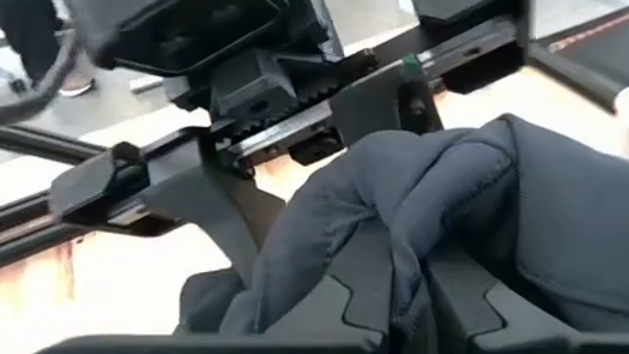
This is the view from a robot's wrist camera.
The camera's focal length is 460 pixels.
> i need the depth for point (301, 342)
It's 0.036 metres away.
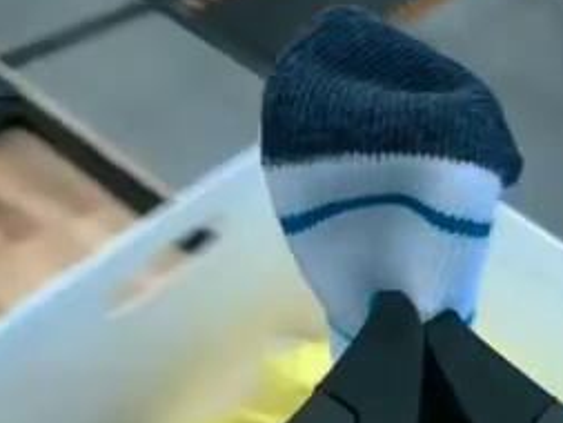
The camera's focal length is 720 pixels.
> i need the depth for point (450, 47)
It's 2.303 metres away.
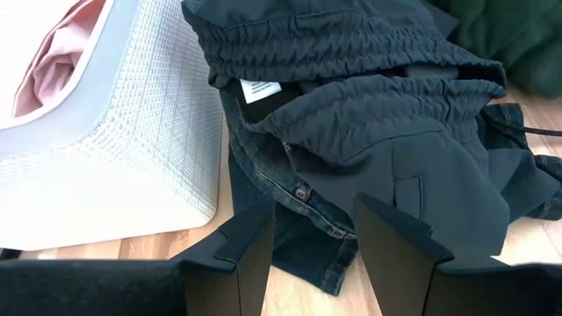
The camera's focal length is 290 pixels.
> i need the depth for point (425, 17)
It's 0.228 metres away.
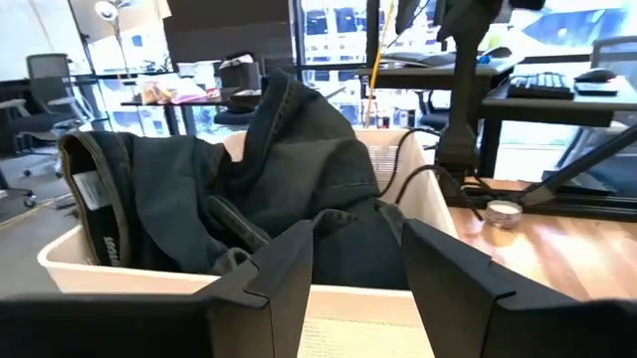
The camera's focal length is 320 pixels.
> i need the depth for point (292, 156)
It's 0.381 metres away.
